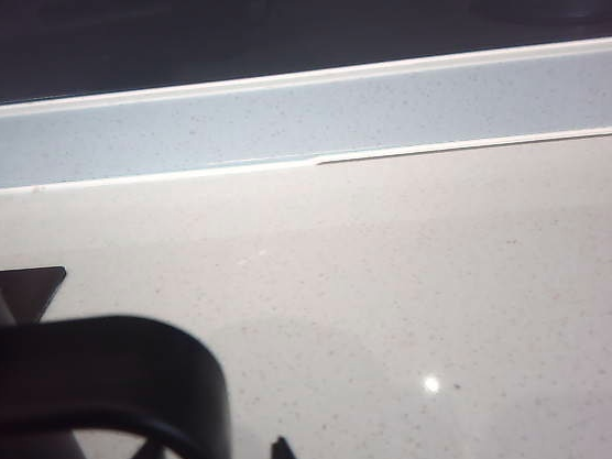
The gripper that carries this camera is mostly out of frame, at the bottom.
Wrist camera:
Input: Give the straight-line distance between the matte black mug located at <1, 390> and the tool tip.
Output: 1.9in
